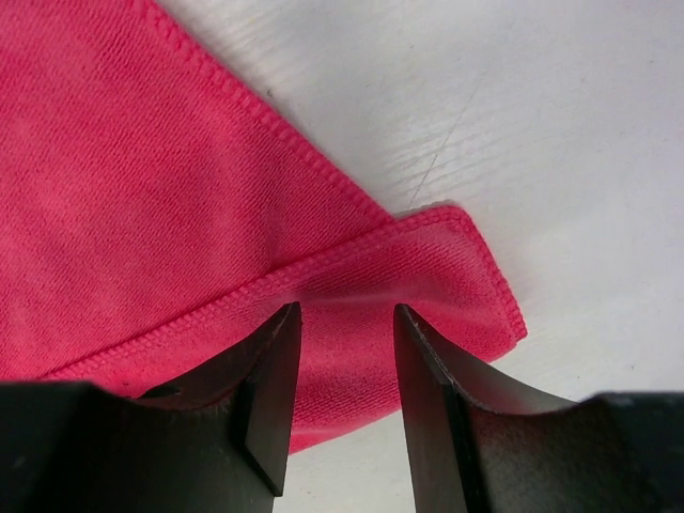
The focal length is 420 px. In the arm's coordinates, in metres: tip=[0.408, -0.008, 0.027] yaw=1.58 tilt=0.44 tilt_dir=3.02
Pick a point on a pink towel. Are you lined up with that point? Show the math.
Pink towel: at (169, 213)
Where the gripper would land: (345, 295)
Gap right in the picture ≈ -0.061 m
Gap up in the picture ≈ 0.035 m
Picture right, in the arm's axes = (cos(yaw), sin(yaw)) = (cos(1.58), sin(1.58)) = (-0.009, 1.000)
Picture up, in the arm's axes = (-sin(yaw), cos(yaw)) = (-1.000, -0.009)
Move = gap right × picture right + gap up × picture up = -0.061 × (-0.009, 1.000) + 0.035 × (-1.000, -0.009) = (-0.034, -0.061) m
Target = tip + move = (0.408, -0.008) + (-0.034, -0.061) = (0.374, -0.069) m
Length of the move = √((-0.034)² + (-0.061)²) = 0.070 m
Lined up (within 0.02 m)? 0.070 ≥ 0.02, so no
